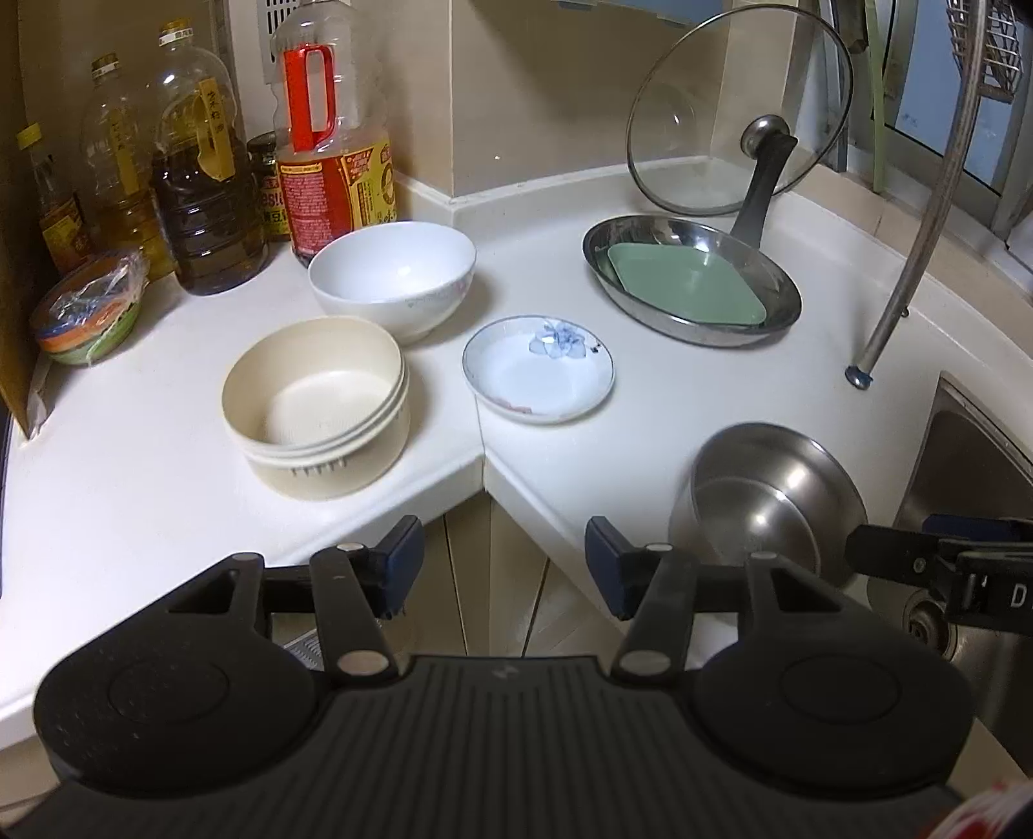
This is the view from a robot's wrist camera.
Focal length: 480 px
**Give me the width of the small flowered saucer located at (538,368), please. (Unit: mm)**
Approx. 103 mm

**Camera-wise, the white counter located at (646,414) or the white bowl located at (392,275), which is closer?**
The white counter

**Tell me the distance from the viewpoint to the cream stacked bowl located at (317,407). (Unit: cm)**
Approx. 31.6 cm

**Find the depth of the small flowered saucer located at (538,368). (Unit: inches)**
Approx. 13.6 in

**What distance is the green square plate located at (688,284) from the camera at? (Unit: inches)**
Approx. 17.2 in

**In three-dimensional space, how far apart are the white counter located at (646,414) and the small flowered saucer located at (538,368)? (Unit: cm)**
Approx. 8.4 cm

